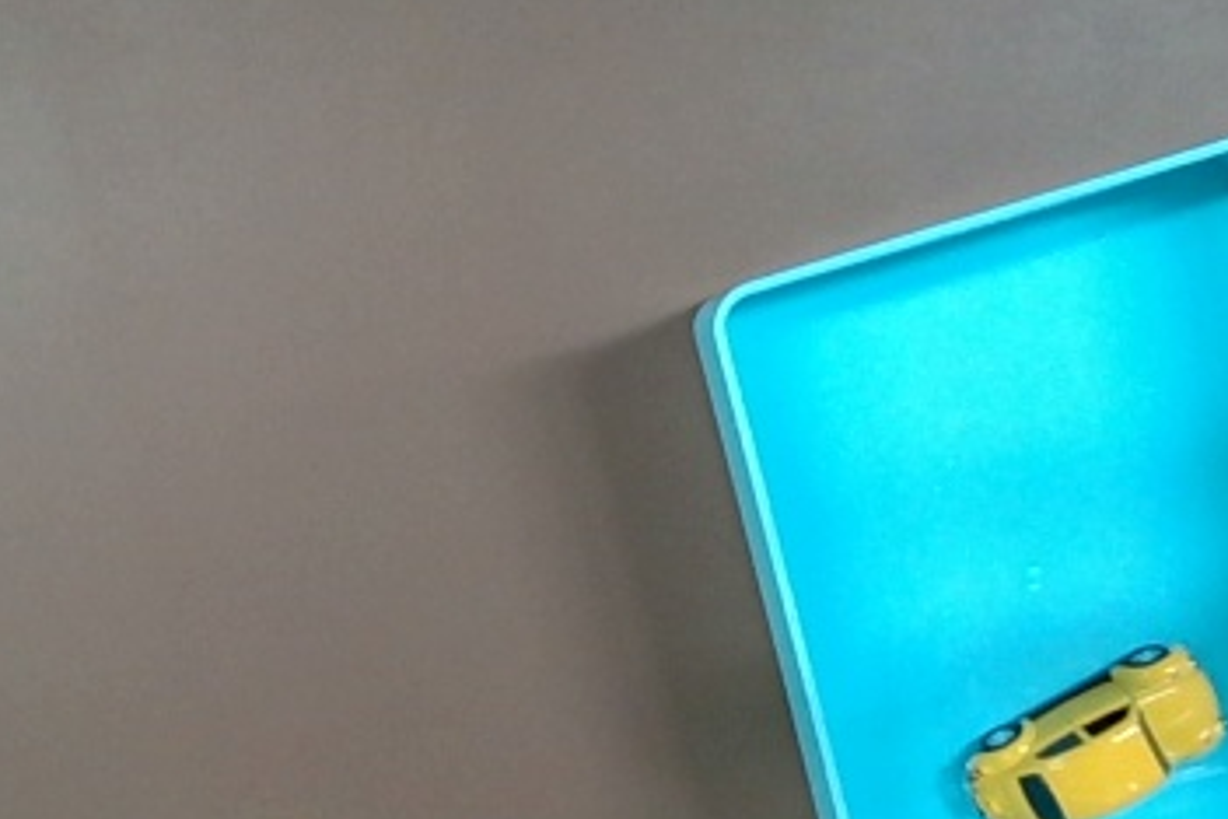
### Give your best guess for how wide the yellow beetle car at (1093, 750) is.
5.1 cm.

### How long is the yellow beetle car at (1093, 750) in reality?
10.5 cm.

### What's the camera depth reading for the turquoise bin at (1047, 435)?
56.0 cm.

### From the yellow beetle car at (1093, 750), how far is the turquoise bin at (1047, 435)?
13.1 cm.

